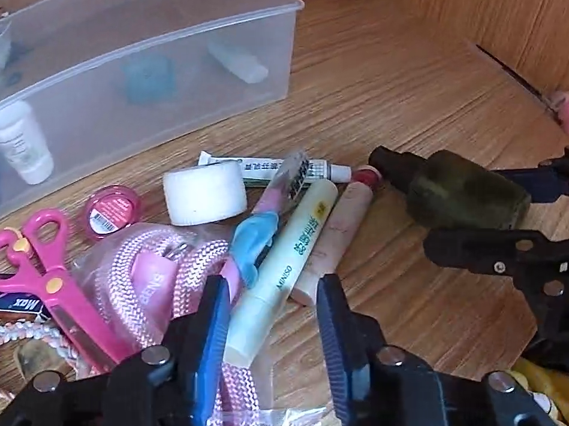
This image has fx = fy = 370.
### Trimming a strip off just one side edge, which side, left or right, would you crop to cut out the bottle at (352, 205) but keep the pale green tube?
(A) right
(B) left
A

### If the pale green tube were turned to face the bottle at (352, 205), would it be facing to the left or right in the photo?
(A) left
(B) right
B

